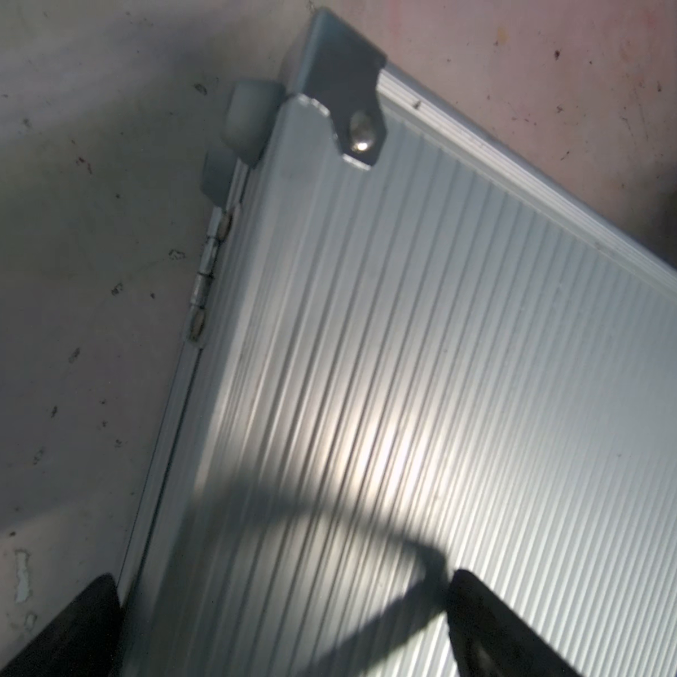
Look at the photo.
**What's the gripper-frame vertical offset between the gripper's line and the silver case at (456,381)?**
Up 40 mm.

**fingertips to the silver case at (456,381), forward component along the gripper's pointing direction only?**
16 mm.

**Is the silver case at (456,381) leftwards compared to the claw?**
No.

